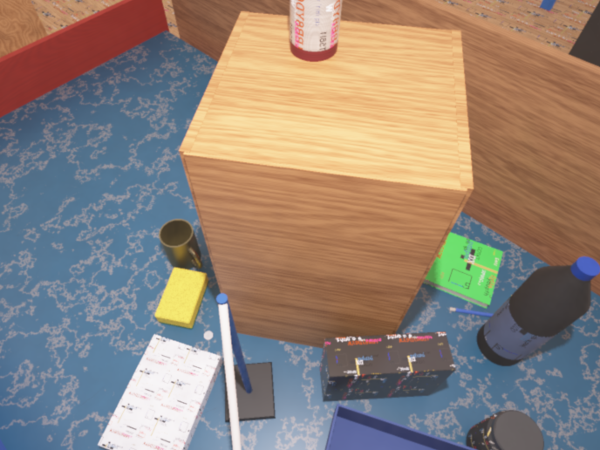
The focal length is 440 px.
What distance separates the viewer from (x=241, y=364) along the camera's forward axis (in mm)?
654

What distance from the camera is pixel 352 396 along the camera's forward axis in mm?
782

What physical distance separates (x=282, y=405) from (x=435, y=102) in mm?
585

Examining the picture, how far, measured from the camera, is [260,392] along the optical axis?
2.608ft

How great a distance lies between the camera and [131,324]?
87.8 centimetres

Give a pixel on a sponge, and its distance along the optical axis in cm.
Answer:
(182,298), 87.5 cm

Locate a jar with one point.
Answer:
(506, 441)

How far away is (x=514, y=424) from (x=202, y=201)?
572mm

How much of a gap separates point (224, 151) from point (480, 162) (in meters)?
0.74

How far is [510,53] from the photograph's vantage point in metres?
0.81

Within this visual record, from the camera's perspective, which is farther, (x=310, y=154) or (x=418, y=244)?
(x=418, y=244)

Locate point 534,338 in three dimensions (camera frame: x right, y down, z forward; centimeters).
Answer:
(38.3, 18.6, 73.2)

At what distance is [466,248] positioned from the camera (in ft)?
3.21

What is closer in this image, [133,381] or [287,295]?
[287,295]

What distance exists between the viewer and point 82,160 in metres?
1.13

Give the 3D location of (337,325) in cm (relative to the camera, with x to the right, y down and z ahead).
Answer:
(6.3, 17.4, 75.6)

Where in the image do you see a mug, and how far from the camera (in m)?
(178, 236), 0.959 m

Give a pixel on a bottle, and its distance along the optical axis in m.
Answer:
[537,311], 0.681 m

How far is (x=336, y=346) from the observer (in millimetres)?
698

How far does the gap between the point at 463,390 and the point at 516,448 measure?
0.554 ft

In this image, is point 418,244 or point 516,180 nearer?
point 418,244
